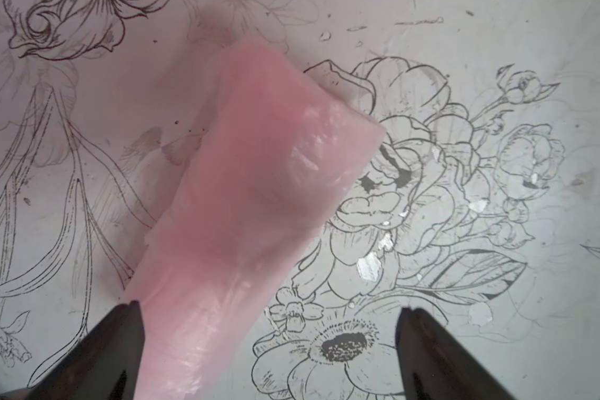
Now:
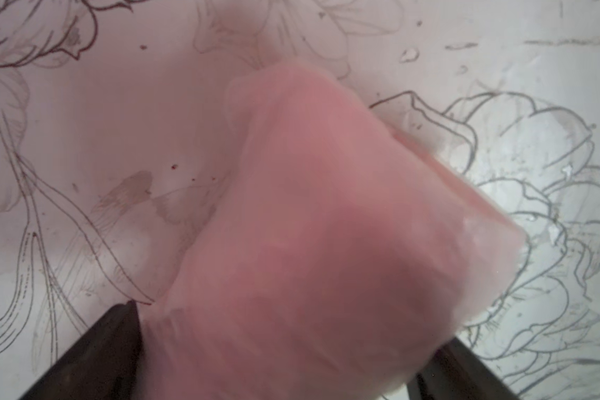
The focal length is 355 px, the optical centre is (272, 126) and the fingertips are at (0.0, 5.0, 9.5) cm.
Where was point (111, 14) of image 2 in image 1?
[134, 21]
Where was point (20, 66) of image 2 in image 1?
[73, 58]
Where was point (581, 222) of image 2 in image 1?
[452, 143]
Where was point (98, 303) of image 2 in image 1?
[123, 232]
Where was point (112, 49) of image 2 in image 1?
[134, 44]
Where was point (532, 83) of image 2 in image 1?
[405, 50]
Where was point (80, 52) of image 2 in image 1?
[113, 47]
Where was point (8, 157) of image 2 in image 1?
[62, 123]
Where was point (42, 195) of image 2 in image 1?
[84, 149]
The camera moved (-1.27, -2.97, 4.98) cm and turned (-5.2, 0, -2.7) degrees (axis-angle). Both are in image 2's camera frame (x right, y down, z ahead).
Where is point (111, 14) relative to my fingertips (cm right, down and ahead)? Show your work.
Same point in image 1: (134, 21)
Lens distortion: small, but non-square pixels can throw off triangulation
Estimated depth ≈ 9.7 cm
Right of the camera ≈ -4.4 cm
Down from the camera ≈ -2.9 cm
Offset = (right, down, depth) − fingertips = (-4.4, -2.9, 9.7) − (0.0, 5.0, 9.5) = (-4.4, -7.9, 0.2) cm
Is that point where the fingertips would close? no
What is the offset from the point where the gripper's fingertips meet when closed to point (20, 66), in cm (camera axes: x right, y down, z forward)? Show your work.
Same point in image 1: (73, 58)
Lens distortion: small
Corrected for the turn = (73, 58) rotated by (5.2, 0, 2.7) degrees = (73, 14)
Shift in x = 73 − 20 = 53 px
Pixels from centre = 73 − 272 = -199 px
Depth = (focal length × move right − pixels from centre × move ahead) / shift = (355 × (-1.27) − (-199) × 4.98) / 53 = (-450.85 − (-991.02)) / 53 = 540.17 / 53 = 10.2 cm
Right of the camera = (x − centre x) × depth / focal length = (20 − 272) × 10.2 / 355 = -7.2 cm
Down from the camera = (y − centre y) × depth / focal length = (66 − 126) × 10.2 / 355 = -1.7 cm
Offset = (right, down, depth) − fingertips = (-7.2, -1.7, 10.2) − (0.0, 5.0, 9.5) = (-7.2, -6.7, 0.7) cm
Is that point where the fingertips would close? no
